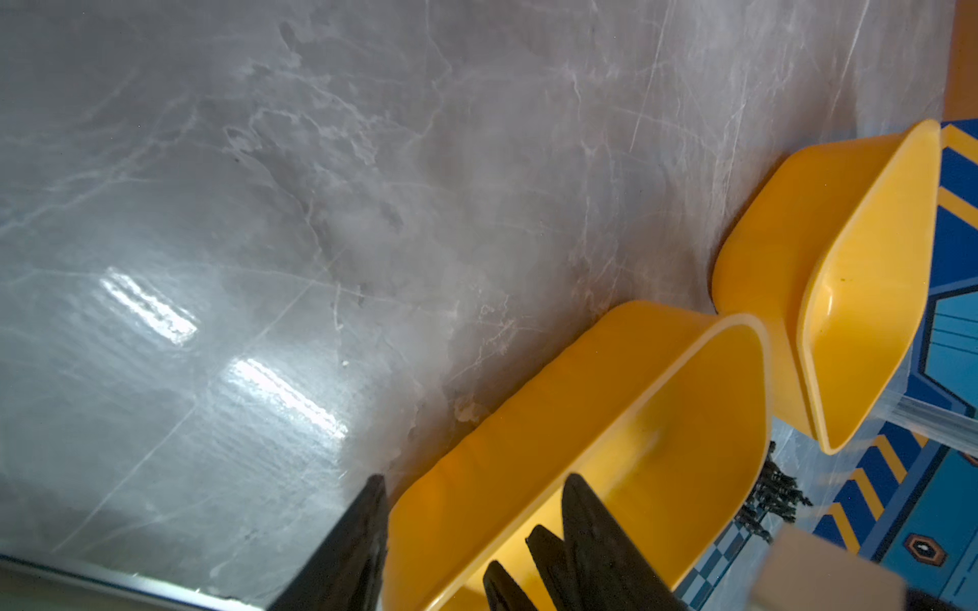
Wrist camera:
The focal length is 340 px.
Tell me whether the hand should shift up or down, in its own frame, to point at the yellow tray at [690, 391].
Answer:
down
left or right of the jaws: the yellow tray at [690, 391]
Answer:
right
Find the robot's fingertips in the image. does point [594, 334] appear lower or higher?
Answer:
higher
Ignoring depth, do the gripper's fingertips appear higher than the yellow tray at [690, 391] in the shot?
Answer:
no
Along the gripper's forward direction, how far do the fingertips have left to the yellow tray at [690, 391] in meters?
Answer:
0.134
